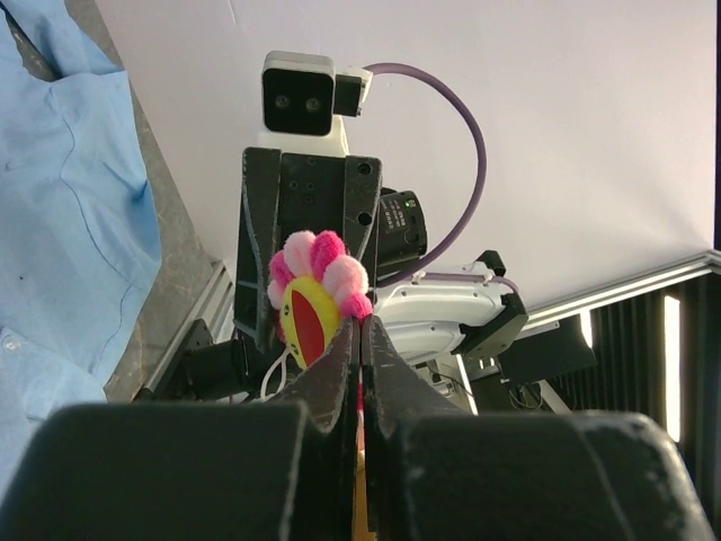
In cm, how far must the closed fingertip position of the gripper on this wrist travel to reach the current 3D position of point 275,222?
10.3

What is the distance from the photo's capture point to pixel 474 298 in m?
0.48

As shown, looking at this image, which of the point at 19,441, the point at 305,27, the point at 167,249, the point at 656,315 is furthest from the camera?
the point at 656,315

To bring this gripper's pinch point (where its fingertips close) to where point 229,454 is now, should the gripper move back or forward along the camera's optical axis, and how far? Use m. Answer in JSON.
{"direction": "back", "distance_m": 0.118}

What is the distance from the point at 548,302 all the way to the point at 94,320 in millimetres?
788

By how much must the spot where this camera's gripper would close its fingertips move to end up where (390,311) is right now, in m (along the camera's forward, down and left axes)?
(0.290, 0.020, -0.025)

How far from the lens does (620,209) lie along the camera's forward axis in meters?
0.82

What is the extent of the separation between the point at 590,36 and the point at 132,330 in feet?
2.56

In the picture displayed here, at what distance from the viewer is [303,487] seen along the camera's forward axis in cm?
3.7

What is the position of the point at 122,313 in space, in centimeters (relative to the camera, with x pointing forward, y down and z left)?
(41.1, 3.9, 23.0)

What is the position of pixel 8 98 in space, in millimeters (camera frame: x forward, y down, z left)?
(347, -138, 285)

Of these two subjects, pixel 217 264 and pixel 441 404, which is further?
pixel 217 264

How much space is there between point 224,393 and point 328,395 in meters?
0.46

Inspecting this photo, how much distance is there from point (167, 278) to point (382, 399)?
52.9 cm

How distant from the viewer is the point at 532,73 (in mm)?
715

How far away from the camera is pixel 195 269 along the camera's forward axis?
65.1 centimetres

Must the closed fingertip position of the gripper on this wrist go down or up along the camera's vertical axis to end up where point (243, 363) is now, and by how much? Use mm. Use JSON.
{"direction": "down", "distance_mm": 83}

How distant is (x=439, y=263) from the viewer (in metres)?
0.82

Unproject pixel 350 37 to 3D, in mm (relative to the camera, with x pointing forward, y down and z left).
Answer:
(665, -356, 24)

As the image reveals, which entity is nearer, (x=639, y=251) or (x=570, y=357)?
(x=639, y=251)

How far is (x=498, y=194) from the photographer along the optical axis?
785 millimetres

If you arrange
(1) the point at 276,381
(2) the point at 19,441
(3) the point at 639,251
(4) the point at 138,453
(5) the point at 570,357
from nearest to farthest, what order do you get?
(4) the point at 138,453, (2) the point at 19,441, (1) the point at 276,381, (3) the point at 639,251, (5) the point at 570,357

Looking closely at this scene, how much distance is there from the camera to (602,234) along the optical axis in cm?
84.1

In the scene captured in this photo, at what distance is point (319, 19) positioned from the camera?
65.1 centimetres

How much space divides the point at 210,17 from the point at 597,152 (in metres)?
0.67

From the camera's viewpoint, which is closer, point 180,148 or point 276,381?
point 276,381

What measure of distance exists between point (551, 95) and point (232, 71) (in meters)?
0.52
